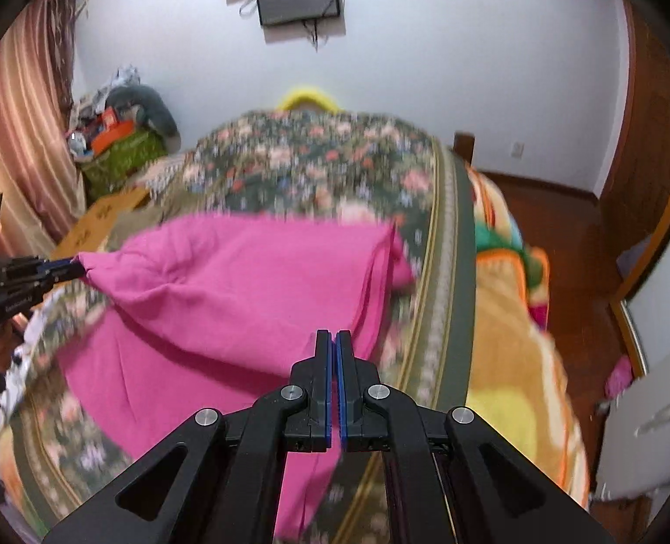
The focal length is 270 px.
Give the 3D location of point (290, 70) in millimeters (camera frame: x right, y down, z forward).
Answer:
(-227, -1071, 1124)

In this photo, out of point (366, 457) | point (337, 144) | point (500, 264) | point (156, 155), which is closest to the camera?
point (366, 457)

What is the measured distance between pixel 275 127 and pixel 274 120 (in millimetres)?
47

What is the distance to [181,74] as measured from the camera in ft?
3.590

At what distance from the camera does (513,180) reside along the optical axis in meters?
1.431

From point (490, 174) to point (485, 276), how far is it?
1.541 metres

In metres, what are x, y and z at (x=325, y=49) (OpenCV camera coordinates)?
(-0.041, -1.135, 1.031)

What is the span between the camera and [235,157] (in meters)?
0.590

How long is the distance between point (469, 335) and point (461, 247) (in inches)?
4.62

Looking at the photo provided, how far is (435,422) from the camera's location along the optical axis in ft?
0.215

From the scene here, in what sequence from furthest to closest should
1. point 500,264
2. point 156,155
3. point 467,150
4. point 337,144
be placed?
point 156,155 > point 467,150 > point 337,144 > point 500,264

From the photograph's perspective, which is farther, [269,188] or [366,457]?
[269,188]

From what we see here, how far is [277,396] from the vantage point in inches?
2.88

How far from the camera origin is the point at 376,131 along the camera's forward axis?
1.692 feet

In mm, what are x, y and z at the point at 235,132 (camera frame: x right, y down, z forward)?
(-271, -382, 631)

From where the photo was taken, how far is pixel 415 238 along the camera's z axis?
31.3 centimetres

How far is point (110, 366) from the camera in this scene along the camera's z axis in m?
0.179

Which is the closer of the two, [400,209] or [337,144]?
[400,209]

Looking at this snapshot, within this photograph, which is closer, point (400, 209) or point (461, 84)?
point (400, 209)

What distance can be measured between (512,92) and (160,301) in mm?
1755

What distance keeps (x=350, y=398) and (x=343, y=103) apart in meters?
1.518

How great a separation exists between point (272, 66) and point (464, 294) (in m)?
1.480

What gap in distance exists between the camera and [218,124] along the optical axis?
1.369 m
